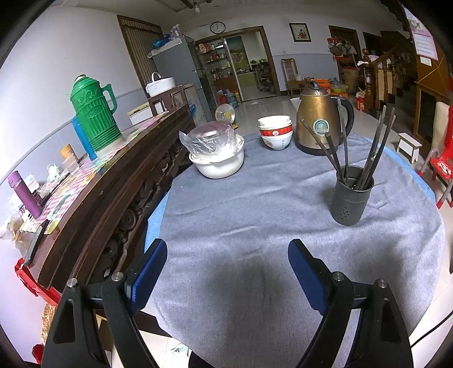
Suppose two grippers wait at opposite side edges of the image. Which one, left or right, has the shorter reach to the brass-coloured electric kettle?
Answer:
Right
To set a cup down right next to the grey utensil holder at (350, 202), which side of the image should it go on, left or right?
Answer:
Right
